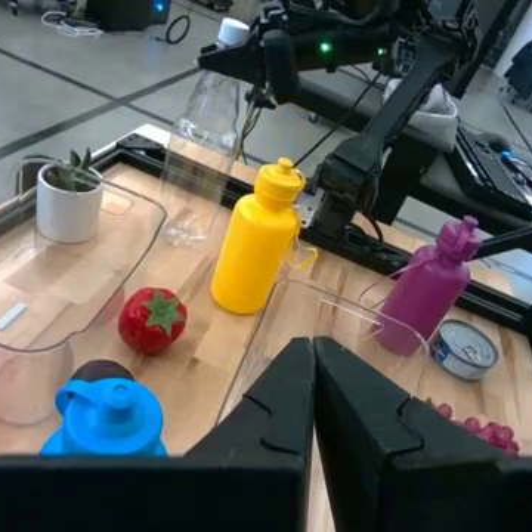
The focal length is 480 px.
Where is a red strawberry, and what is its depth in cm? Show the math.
Location: (152, 319)
Opposite edges: (127, 344), (175, 296)
Apparent size = √((175 − 127)² + (344 − 296)²) = 68 px
Actual size ≈ 6.6 cm
Distance = focal length × actual size ÷ apparent size = 480 × 6.6 ÷ 68 = 46.6 cm
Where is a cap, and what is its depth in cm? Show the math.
Location: (281, 182)
Opposite edges: (258, 172), (303, 187)
Apparent size = √((303 − 258)² + (187 − 172)²) = 47 px
Actual size ≈ 5.0 cm
Distance = focal length × actual size ÷ apparent size = 480 × 5.0 ÷ 47 = 51.1 cm
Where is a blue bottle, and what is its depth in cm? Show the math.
Location: (110, 408)
Opposite edges: (63, 416), (162, 417)
Apparent size = √((162 − 63)² + (417 − 416)²) = 99 px
Actual size ≈ 4.6 cm
Distance = focal length × actual size ÷ apparent size = 480 × 4.6 ÷ 99 = 22.3 cm
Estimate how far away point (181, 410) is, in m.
0.46
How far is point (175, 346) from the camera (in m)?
0.52
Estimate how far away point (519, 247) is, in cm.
70.3
